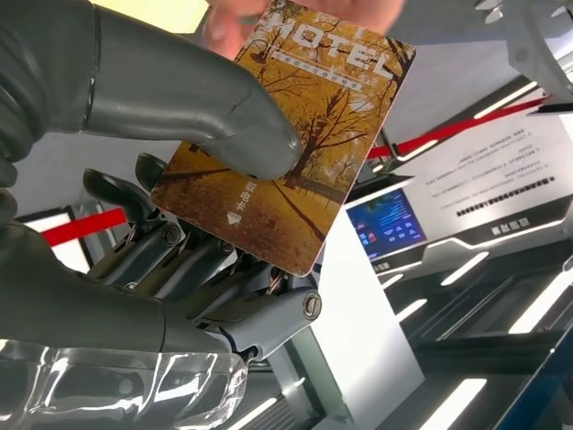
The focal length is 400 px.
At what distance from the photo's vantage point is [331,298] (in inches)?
131.14

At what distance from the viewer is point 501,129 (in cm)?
604.2

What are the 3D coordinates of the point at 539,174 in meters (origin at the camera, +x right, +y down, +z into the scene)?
(3.780, -0.602, 5.852)

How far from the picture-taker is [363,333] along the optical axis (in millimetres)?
3364

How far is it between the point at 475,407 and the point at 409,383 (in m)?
0.70

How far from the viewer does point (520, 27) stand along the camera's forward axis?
2.79m

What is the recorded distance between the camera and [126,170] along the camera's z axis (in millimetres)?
2957

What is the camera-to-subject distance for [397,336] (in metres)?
3.50

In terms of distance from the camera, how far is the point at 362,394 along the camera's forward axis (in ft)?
10.50

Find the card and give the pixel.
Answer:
[330,133]

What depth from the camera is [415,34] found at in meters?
2.92

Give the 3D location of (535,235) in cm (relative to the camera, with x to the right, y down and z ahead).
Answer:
(375.8, 30.4, 589.3)
